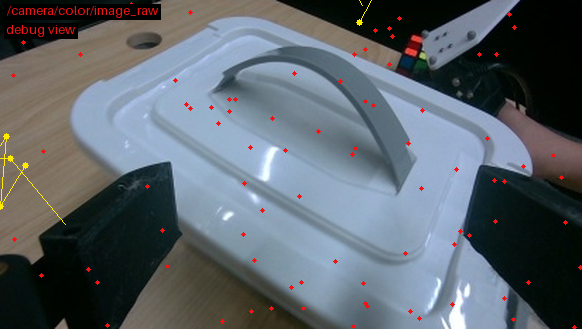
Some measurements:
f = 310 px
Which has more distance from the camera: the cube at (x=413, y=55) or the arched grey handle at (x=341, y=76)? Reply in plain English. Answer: In this photo, of the arched grey handle at (x=341, y=76) and the cube at (x=413, y=55), the more distant one is the cube.
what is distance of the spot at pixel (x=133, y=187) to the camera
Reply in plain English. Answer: The spot at pixel (x=133, y=187) lies at roughly 2.8 inches from the camera.
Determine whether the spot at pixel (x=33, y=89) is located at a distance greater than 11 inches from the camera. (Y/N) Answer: Y
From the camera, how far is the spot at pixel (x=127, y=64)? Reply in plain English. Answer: From the viewpoint of this photo, the spot at pixel (x=127, y=64) is 16.4 inches away.
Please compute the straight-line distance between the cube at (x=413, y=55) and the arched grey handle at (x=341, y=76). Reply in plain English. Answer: The 3D distance between the cube at (x=413, y=55) and the arched grey handle at (x=341, y=76) comes to 11.1 inches.
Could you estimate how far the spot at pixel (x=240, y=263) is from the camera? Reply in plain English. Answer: The camera's distance to the spot at pixel (x=240, y=263) comes out to 5.1 inches.
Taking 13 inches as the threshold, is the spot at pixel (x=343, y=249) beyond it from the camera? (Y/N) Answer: N
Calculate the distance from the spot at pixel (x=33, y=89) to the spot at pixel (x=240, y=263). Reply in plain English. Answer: Between the spot at pixel (x=33, y=89) and the spot at pixel (x=240, y=263), the distance is 15.8 inches.
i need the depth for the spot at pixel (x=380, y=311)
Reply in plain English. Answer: The range from the camera to the spot at pixel (x=380, y=311) is 4.8 inches.
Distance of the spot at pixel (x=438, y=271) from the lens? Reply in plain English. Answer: From where the picture was taken, the spot at pixel (x=438, y=271) is about 5.3 inches away.
